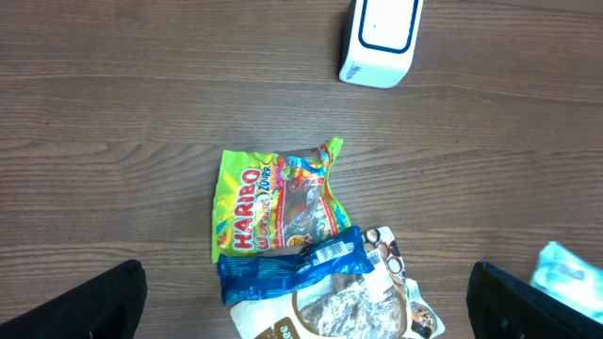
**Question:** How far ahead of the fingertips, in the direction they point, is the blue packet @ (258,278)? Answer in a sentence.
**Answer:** The approach-axis offset between the TCP and the blue packet @ (258,278) is 7.7 in.

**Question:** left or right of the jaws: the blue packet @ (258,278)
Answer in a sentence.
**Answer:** To bring the tool in line with the blue packet @ (258,278), nudge it left.

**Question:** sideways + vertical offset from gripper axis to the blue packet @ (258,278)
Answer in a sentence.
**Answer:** Aligning the claw with the blue packet @ (258,278) in gripper coordinates takes 2.0 in to the left and 7.9 in down.

